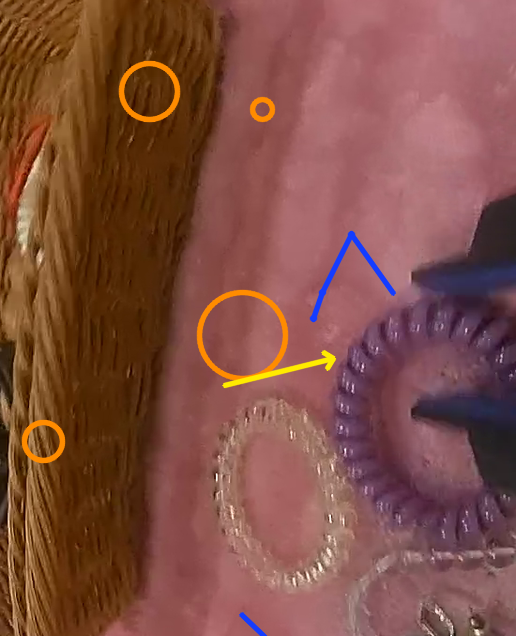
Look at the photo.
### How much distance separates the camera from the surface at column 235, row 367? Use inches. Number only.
6.7

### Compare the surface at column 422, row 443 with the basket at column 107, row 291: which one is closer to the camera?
surface at column 422, row 443

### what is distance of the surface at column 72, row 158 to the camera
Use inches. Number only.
4.9

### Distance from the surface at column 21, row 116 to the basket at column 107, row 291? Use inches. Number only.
6.3

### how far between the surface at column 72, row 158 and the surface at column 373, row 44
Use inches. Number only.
3.2

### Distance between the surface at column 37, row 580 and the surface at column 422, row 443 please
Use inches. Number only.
4.3

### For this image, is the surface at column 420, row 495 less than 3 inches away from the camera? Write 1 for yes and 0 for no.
0

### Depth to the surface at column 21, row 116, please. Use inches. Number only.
10.3

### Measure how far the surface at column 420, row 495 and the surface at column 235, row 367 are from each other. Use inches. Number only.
2.7

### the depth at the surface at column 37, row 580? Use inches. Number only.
5.6

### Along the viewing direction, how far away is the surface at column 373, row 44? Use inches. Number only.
5.4

